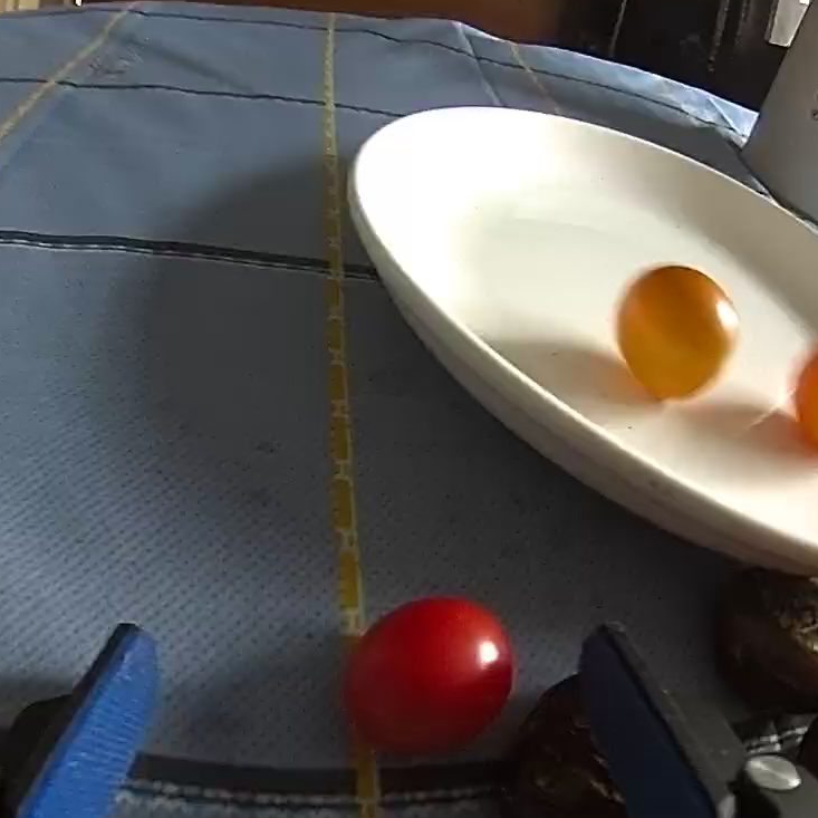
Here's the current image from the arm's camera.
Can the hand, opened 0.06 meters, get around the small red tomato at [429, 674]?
yep
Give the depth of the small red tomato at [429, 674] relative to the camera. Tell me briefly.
Around 0.114 meters.
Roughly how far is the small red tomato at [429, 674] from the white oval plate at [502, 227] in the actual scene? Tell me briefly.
Close to 0.191 meters.
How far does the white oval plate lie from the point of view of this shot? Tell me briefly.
The camera is 0.251 meters from the white oval plate.
